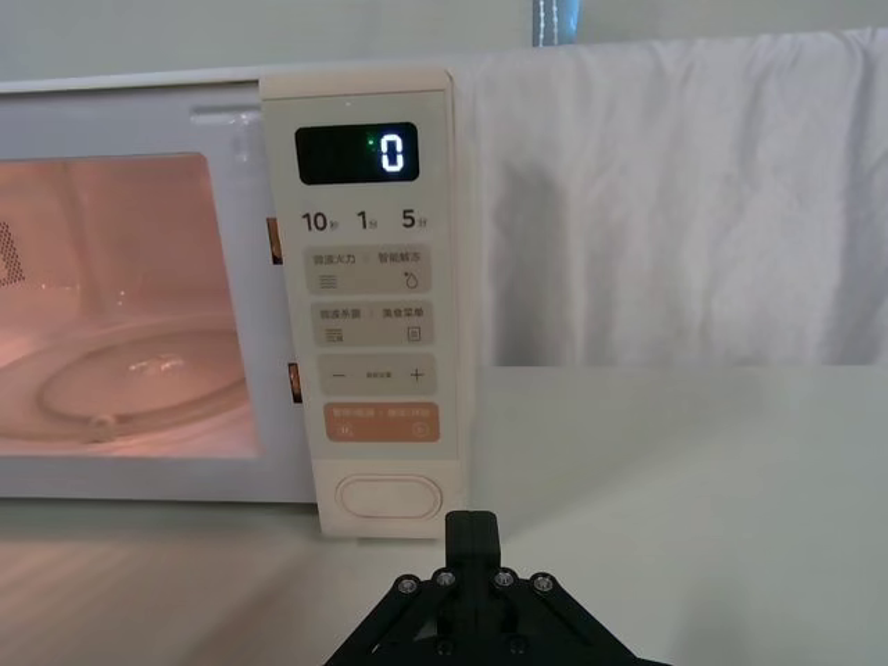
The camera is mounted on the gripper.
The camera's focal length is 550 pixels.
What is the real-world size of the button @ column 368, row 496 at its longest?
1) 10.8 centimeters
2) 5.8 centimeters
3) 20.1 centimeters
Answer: 2
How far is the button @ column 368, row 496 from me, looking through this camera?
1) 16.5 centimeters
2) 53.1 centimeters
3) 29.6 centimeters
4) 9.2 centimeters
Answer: 3
